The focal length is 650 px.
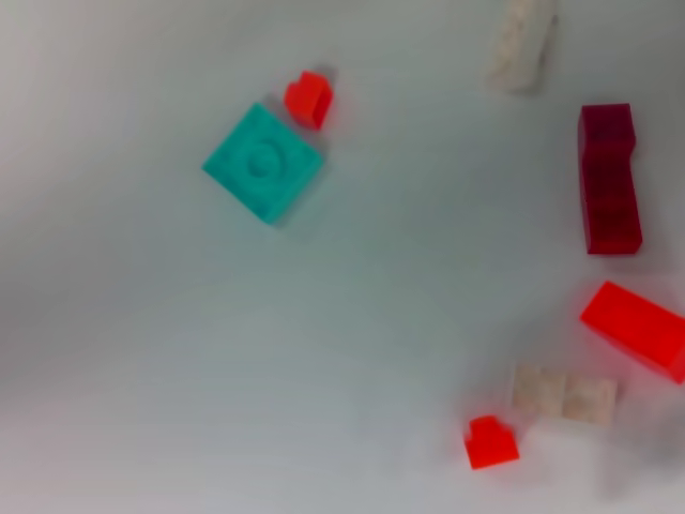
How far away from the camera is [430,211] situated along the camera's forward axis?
0.756 ft

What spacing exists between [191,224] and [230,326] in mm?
41

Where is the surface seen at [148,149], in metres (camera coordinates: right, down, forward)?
(-0.077, -0.043, 0.250)

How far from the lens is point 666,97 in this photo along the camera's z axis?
0.730 feet

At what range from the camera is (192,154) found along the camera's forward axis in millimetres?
247

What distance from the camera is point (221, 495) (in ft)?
0.751

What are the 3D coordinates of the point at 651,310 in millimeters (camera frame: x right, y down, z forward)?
(94, 15, 203)

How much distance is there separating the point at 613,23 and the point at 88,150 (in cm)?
19.9

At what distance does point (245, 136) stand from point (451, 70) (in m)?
0.078

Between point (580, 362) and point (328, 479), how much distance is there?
0.094 m

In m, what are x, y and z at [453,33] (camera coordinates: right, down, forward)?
(0.038, -0.082, 0.237)

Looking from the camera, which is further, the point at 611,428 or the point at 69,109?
the point at 69,109

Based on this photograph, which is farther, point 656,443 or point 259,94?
point 259,94

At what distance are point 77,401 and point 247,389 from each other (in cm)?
6.5

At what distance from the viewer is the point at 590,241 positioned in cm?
21.1

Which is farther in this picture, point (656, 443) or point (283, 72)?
point (283, 72)

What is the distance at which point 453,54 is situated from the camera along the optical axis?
236 mm

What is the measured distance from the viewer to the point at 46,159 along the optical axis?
256 mm

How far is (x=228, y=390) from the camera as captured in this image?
233 mm

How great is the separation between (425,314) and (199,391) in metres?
0.086

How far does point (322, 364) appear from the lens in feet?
0.753
